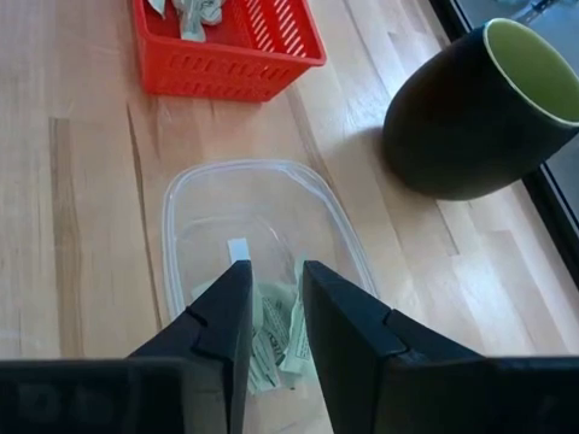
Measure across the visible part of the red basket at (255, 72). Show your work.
Actual size ~ 10.9 cm
Edges: (139, 50), (323, 50)
Apparent size = 323 - 139 = 184 px
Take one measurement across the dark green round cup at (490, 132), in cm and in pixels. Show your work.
Actual size ~ 9.3 cm
Edges: (435, 57), (522, 174)
Apparent size = sqrt((522 - 435)**2 + (174 - 57)**2) = 146 px
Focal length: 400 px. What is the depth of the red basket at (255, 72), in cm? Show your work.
Depth = focal length * actual size / apparent size = 400 * 10.9 / 184 = 23.7 cm
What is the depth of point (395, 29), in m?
0.398
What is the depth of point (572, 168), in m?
2.144
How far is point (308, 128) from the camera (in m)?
0.291
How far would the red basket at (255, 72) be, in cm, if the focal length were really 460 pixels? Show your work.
Depth = focal length * actual size / apparent size = 460 * 10.9 / 184 = 27.2 cm
